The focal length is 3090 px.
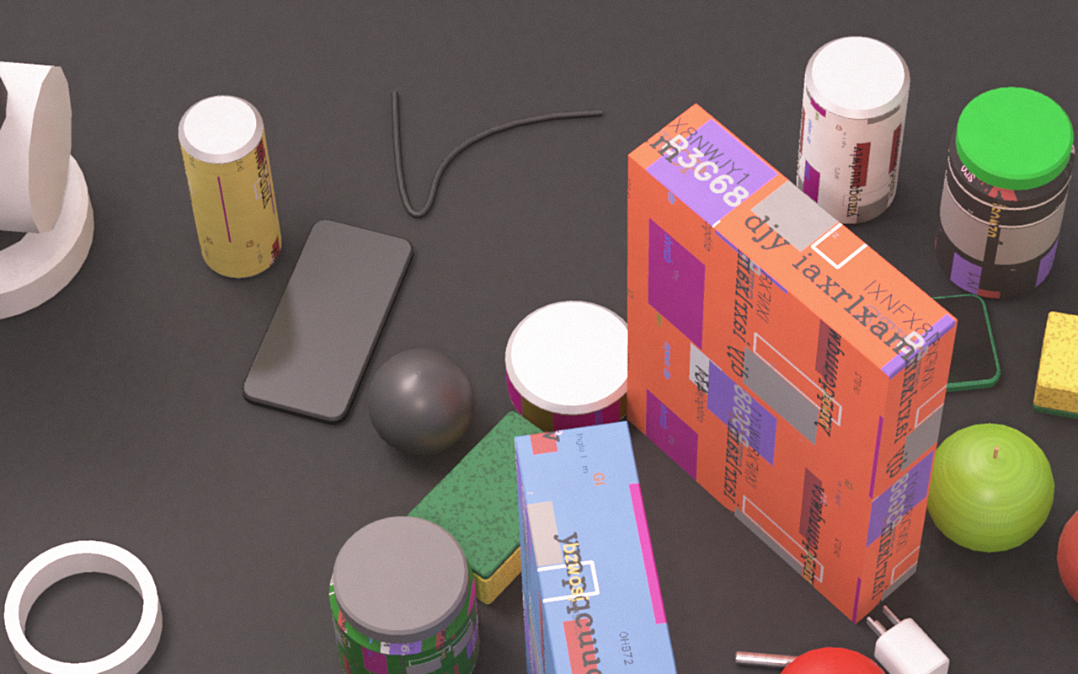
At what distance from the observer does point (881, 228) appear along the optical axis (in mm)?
2031

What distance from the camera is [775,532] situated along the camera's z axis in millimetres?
1880

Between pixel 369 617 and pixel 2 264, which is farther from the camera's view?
pixel 2 264

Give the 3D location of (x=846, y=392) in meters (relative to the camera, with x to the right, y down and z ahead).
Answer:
(0.168, 0.030, 1.688)

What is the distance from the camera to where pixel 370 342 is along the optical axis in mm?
1981

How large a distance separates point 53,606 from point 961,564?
0.557 metres

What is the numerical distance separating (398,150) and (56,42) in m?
0.260

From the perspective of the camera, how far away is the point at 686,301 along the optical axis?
1.778 m

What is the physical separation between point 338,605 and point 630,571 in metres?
0.266

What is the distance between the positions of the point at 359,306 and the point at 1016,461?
0.439 meters

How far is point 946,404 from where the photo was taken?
1.956 meters

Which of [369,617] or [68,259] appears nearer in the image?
[369,617]

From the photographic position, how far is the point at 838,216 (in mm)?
2024

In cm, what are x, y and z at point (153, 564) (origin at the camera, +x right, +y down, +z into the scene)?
(-23.8, 14.0, 190.4)

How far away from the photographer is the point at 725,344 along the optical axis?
177.2cm

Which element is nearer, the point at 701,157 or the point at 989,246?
the point at 701,157

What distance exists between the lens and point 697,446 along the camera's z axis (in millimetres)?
1893
